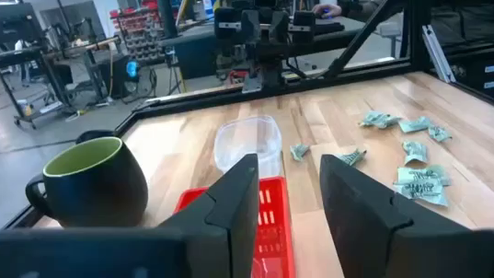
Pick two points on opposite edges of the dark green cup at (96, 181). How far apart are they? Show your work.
Real span ≈ 12.8 cm
Endpoints: (29, 181), (145, 181)
Apparent span = 145 − 29 = 116 px
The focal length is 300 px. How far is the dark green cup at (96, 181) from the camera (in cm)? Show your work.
Depth = focal length × real span ÷ apparent span = 300 × 12.8 ÷ 116 = 33.1 cm
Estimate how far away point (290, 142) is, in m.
0.401
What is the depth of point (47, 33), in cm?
321.0
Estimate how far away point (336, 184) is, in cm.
8.7
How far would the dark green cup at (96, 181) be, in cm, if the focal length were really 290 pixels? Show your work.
Depth = focal length × real span ÷ apparent span = 290 × 12.8 ÷ 116 = 32.0 cm
